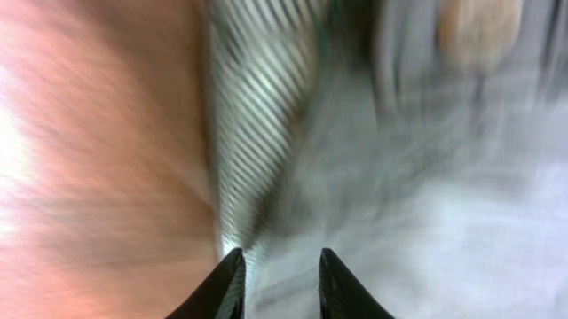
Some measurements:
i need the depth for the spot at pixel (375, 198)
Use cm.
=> 12.1
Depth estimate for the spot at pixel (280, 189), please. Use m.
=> 0.096
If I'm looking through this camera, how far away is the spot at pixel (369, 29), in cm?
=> 7.5
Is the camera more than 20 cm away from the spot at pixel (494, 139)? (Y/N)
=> N
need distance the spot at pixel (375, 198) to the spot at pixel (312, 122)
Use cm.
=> 5.4
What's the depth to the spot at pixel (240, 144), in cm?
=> 8.0
